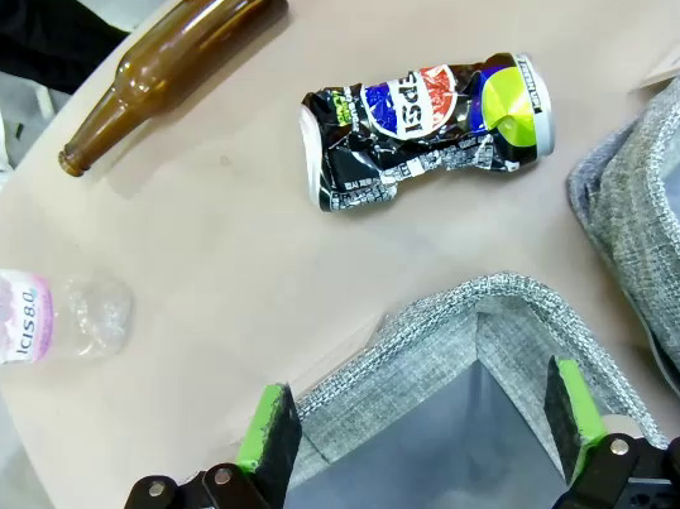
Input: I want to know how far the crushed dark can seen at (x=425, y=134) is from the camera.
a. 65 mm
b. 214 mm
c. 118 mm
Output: b
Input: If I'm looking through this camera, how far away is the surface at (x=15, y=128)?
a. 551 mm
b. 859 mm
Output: a
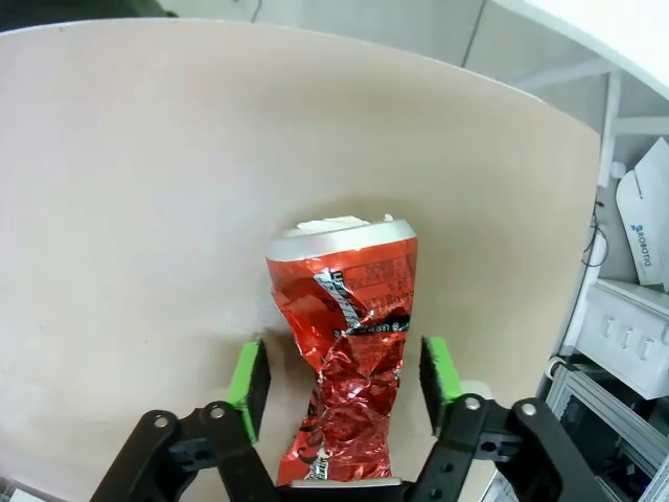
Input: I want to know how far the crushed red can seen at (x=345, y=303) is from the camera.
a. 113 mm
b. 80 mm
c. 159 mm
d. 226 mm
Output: a
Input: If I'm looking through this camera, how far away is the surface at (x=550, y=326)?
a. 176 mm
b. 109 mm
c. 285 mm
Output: a
